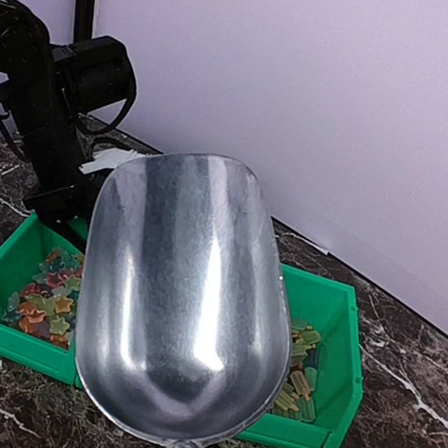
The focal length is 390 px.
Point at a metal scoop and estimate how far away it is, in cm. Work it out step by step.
Location: (183, 317)
Edges: (76, 344), (290, 344)
Span in pixels = 290 − 76 = 214 px
Real span ≈ 5.7 cm
Distance = focal length × real span / span in pixels = 390 × 5.7 / 214 = 10.4 cm
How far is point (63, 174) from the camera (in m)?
0.357
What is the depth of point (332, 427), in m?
0.305
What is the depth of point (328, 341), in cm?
39.5
